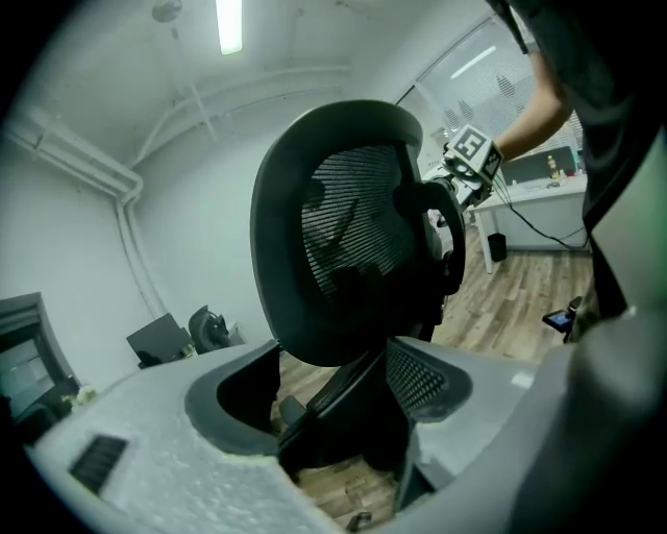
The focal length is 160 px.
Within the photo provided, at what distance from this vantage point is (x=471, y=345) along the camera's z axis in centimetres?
84.3

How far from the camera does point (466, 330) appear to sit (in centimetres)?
98.1

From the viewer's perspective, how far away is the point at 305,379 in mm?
1367

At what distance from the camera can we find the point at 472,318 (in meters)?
1.029

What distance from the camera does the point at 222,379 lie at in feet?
0.123
